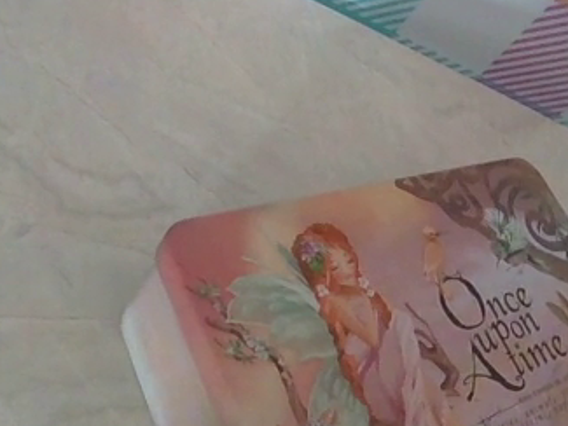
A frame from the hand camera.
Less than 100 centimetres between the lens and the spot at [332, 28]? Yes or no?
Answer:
yes
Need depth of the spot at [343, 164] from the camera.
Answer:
47 centimetres
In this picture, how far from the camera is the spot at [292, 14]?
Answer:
52 centimetres
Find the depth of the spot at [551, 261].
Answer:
37 centimetres
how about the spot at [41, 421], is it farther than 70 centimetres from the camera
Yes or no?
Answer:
no
